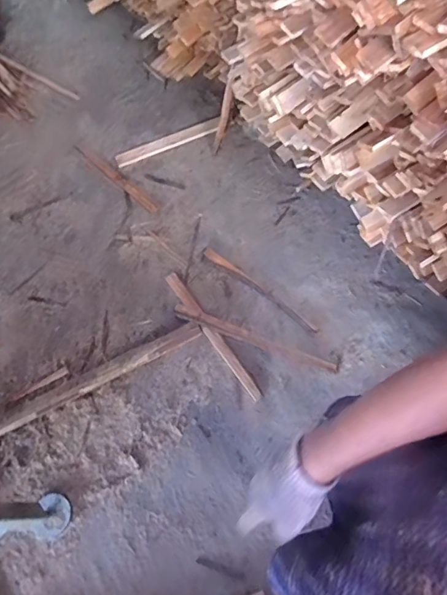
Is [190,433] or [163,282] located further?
[163,282]

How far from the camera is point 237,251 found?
167.1 centimetres

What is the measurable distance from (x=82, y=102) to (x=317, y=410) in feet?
5.278

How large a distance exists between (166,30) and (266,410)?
1.416 metres

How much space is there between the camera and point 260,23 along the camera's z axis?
117.9 centimetres

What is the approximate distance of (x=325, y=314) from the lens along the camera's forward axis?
5.081 ft

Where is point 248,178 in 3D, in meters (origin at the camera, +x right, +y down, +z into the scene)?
(0.099, -0.462, 1.827)

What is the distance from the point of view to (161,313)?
62.49 inches

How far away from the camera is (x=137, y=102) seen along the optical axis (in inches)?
78.43

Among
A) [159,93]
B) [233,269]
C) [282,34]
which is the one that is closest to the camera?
[282,34]

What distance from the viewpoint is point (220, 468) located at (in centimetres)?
139.7

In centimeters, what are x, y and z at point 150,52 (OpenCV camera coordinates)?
(-33.3, -112.2, 214.6)

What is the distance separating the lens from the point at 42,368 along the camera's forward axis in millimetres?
1559

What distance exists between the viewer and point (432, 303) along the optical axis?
60.67 inches

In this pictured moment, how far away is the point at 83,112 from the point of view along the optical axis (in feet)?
6.598

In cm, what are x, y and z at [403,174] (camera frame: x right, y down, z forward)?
(44.2, -30.3, 115.4)

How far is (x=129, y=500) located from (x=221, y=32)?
5.041 ft

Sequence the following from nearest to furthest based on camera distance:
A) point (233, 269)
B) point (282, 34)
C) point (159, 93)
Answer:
point (282, 34) → point (233, 269) → point (159, 93)

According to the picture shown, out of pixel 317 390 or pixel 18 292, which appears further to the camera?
pixel 18 292

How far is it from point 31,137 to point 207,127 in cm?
73.9

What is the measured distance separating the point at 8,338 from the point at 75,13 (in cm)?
163.2

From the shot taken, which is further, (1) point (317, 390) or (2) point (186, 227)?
(2) point (186, 227)

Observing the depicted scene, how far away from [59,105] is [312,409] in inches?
64.48
